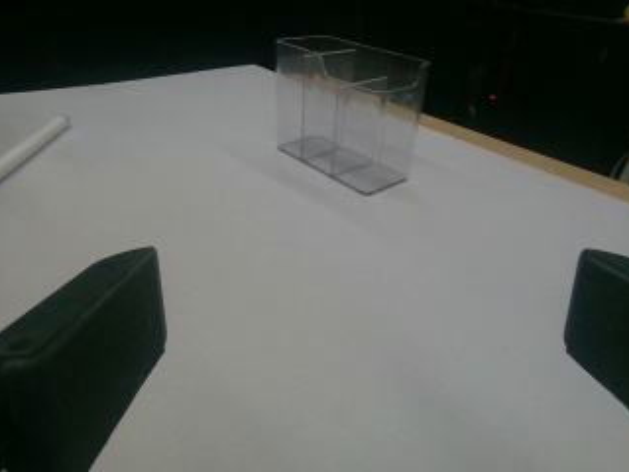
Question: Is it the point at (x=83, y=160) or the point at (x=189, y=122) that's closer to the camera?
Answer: the point at (x=83, y=160)

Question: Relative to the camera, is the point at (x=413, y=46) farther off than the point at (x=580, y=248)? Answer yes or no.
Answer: yes

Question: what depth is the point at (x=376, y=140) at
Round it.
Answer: 13 inches

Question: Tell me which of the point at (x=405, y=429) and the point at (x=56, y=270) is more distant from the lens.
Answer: the point at (x=56, y=270)

